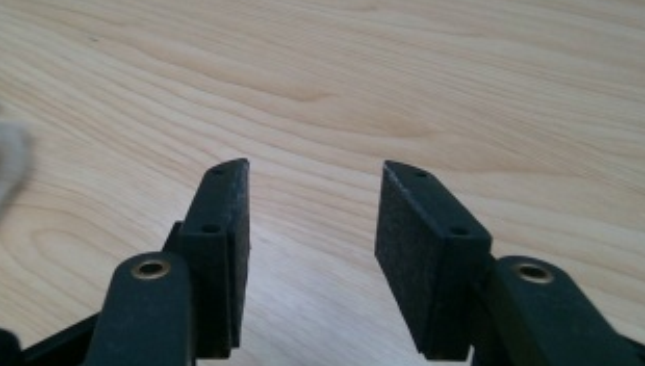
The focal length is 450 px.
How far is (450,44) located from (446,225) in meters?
0.20

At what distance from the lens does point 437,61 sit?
0.801 feet

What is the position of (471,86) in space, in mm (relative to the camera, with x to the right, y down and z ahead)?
(72, -48, 231)

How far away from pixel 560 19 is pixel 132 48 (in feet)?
0.83

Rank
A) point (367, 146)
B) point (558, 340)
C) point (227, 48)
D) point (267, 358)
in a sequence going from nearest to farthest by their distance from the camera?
point (558, 340), point (267, 358), point (367, 146), point (227, 48)

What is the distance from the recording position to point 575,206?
0.586ft

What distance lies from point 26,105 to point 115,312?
18.5cm

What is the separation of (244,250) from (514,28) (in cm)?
25.0

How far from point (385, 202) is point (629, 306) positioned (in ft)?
0.34

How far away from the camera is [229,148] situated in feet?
0.61

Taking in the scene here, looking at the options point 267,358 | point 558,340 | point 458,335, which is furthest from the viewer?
point 267,358

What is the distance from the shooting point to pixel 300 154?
0.19 meters

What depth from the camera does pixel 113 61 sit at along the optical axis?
224mm

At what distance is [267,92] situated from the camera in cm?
21.4

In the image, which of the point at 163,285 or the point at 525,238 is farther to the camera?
the point at 525,238

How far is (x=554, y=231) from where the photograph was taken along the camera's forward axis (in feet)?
0.55

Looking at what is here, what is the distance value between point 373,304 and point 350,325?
10 mm

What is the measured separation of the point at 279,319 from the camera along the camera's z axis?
0.445 ft

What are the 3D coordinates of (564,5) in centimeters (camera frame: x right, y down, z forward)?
(15.3, -11.4, 30.3)

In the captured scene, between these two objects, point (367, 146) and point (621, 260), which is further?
point (367, 146)

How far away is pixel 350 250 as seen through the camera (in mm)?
155

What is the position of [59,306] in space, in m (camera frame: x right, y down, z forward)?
(-0.081, 0.038, 0.132)

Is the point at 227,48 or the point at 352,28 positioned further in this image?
the point at 352,28
